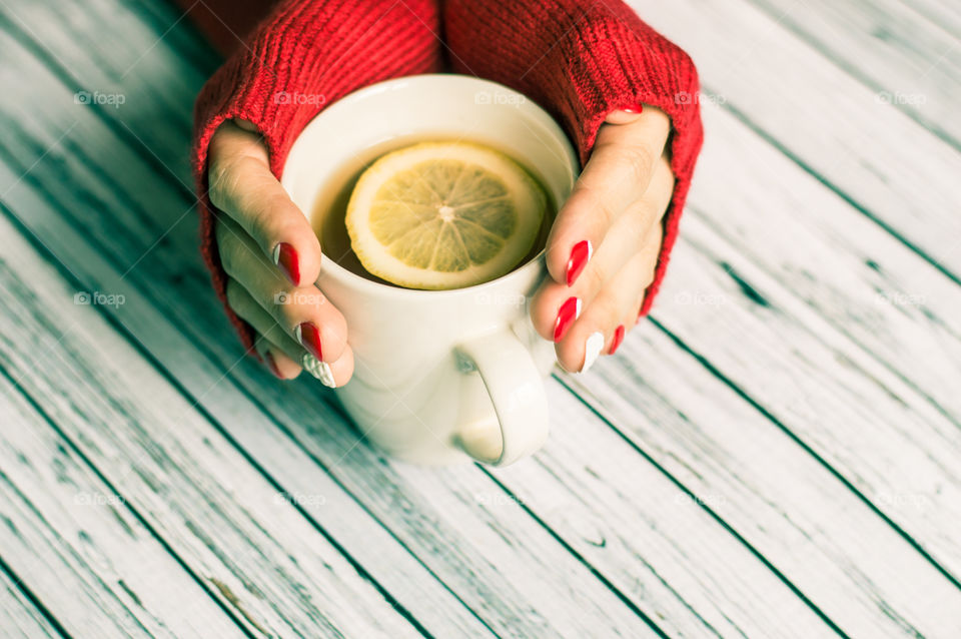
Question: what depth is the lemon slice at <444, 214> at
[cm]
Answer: 34.5

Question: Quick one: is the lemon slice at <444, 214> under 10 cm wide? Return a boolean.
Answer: True

